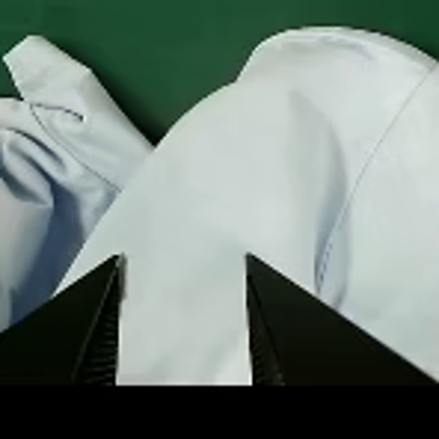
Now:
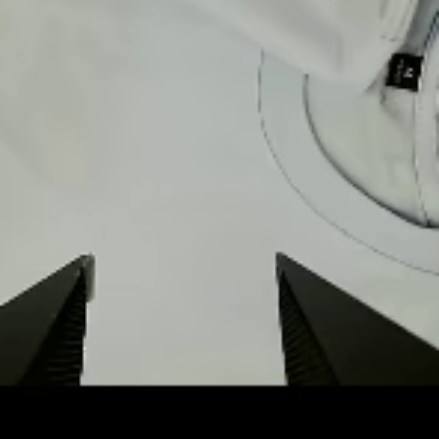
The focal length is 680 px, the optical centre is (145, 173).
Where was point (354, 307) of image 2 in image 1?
on the gripper
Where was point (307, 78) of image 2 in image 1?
out of view
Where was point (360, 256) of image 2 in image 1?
out of view
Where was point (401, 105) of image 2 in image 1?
out of view
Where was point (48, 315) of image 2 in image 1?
on the gripper
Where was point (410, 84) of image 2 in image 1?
out of view
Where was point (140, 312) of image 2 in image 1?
out of view
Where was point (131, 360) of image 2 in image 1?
out of view
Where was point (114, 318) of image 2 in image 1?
out of view
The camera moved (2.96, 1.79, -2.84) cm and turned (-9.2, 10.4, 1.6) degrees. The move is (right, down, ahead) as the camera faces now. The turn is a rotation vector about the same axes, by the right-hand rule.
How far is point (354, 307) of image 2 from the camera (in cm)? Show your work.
Match in image 1: it moves with the camera, so can't triangulate
Depth ≈ 13.7 cm
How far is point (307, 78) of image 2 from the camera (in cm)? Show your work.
Match in image 1: out of view, so can't triangulate
Depth ≈ 31.8 cm
